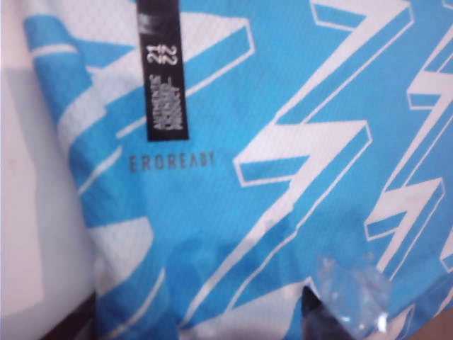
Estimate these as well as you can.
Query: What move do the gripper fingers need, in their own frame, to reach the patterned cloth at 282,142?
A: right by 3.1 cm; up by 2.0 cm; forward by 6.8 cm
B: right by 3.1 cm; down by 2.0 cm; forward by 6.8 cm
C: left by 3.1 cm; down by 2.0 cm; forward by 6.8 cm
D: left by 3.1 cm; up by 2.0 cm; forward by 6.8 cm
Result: A: right by 3.1 cm; up by 2.0 cm; forward by 6.8 cm
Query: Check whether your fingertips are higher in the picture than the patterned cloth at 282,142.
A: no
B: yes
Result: A: no
